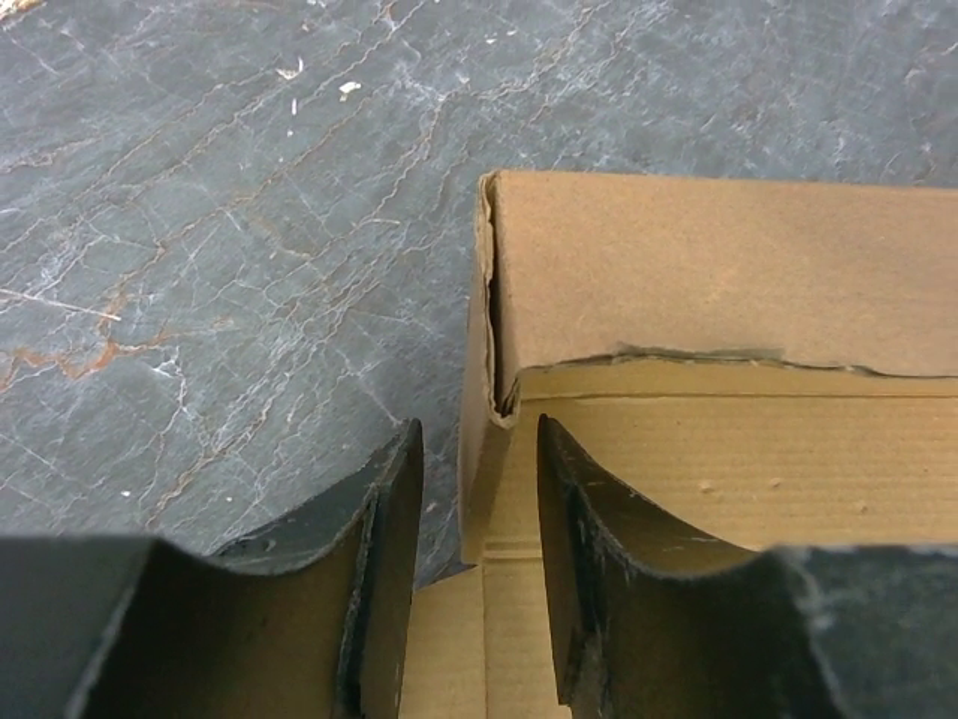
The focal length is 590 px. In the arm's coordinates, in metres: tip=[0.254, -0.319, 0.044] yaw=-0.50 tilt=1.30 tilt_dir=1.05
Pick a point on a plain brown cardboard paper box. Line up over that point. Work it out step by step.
Plain brown cardboard paper box: at (740, 340)
Spot straight below the gripper: (479, 437)
Gap right in the image ≈ 0.037 m
Gap up in the image ≈ -0.004 m
Image right, in the arm's axes = (cos(yaw), sin(yaw)) = (cos(-0.50), sin(-0.50)) = (0.878, -0.479)
Image up, in the arm's axes = (-sin(yaw), cos(yaw)) = (0.479, 0.878)
Move = gap right × image right + gap up × image up = 0.037 × (0.878, -0.479) + (-0.004) × (0.479, 0.878) = (0.031, -0.021) m
New position = tip + move = (0.254, -0.319) + (0.031, -0.021) = (0.285, -0.340) m
Distance to move = √(0.031² + (-0.021)²) = 0.037 m
Lined up before the move (within 0.02 m)? 0.037 ≥ 0.02, so no
